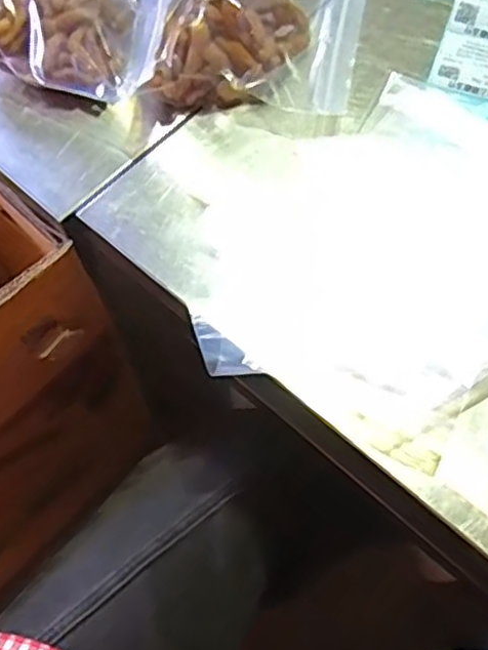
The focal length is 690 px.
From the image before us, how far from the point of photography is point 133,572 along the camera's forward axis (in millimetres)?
496

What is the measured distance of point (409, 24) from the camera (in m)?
0.606

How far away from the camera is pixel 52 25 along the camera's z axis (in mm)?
546

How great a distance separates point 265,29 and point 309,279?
8.02 inches

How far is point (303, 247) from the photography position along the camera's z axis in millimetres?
513

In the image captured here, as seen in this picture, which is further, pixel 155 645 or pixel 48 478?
pixel 48 478

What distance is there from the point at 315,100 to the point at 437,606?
650 mm

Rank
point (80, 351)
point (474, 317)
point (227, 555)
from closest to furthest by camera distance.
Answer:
point (474, 317)
point (227, 555)
point (80, 351)

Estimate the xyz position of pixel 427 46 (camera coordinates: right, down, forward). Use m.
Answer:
(0.156, -0.236, 0.596)

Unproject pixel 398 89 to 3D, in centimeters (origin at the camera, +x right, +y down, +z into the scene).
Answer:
(12.3, -18.5, 55.3)

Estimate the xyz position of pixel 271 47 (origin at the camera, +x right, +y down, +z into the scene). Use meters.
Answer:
(0.022, -0.213, 0.544)

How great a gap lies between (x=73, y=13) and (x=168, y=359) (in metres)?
0.403

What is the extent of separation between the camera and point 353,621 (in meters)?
0.855

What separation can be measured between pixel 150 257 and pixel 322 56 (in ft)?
0.705

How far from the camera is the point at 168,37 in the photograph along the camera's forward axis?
529 mm

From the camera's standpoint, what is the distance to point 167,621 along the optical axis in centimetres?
51.1

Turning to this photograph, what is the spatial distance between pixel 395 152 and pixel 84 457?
0.533 m

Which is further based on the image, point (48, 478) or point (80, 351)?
point (48, 478)

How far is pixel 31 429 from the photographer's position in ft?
2.262

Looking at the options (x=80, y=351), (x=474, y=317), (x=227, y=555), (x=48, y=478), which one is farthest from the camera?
(x=48, y=478)

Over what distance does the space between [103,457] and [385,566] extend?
1.278 ft

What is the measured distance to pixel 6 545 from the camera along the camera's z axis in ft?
2.692

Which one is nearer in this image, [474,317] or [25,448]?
[474,317]
